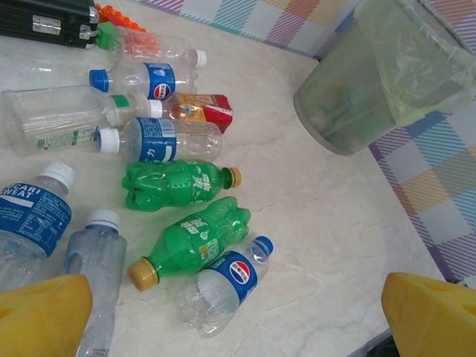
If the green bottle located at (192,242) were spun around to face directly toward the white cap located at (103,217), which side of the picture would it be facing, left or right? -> left
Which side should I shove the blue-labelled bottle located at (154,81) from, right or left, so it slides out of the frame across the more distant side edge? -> left
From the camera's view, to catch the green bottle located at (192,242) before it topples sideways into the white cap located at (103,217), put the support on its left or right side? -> left
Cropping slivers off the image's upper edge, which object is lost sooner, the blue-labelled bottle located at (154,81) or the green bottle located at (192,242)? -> the blue-labelled bottle
